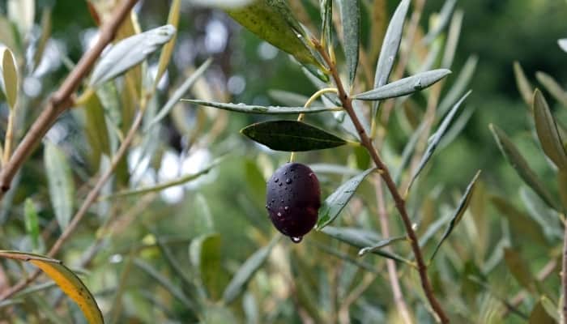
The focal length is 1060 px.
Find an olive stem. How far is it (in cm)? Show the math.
Pixel: (309, 105)
Edges: (289, 161), (325, 87)
Apparent span = sqrt((325 - 289)**2 + (161 - 87)**2) = 82 px
Physical span ~ 2.3 cm
Distance = focal length * physical span / apparent span = 1060 * 2.3 / 82 = 29.7 cm
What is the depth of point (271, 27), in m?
0.28
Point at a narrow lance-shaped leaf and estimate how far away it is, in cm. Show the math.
Pixel: (262, 108)
Edges: (183, 100), (340, 110)
Apparent span = sqrt((340 - 183)**2 + (110 - 100)**2) = 157 px
Physical span ~ 4.2 cm
Distance = focal length * physical span / apparent span = 1060 * 4.2 / 157 = 28.4 cm
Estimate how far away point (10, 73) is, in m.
0.33
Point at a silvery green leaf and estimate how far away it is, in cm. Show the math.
Pixel: (404, 86)
Edges: (353, 98), (450, 71)
Apparent span = sqrt((450 - 353)**2 + (98 - 71)**2) = 101 px
Physical span ~ 2.8 cm
Distance = focal length * physical span / apparent span = 1060 * 2.8 / 101 = 29.4 cm
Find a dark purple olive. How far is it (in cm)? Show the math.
Pixel: (293, 200)
Edges: (292, 163), (294, 241)
Apparent span = sqrt((294 - 292)**2 + (241 - 163)**2) = 78 px
Physical span ~ 2.3 cm
Distance = focal length * physical span / apparent span = 1060 * 2.3 / 78 = 31.3 cm
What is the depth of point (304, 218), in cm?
30.1
